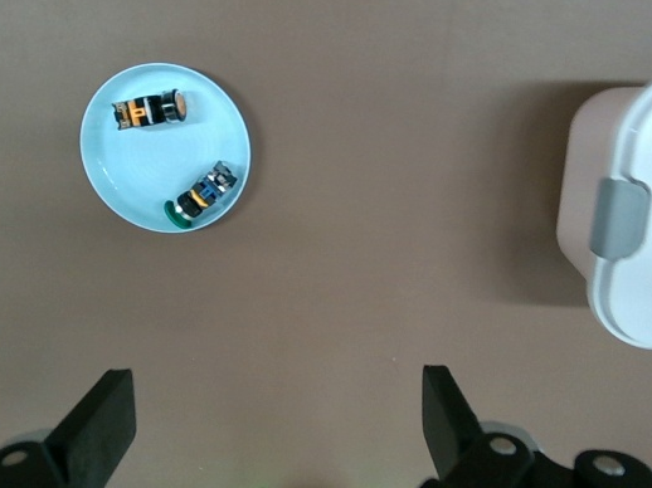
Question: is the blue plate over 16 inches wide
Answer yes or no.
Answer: no

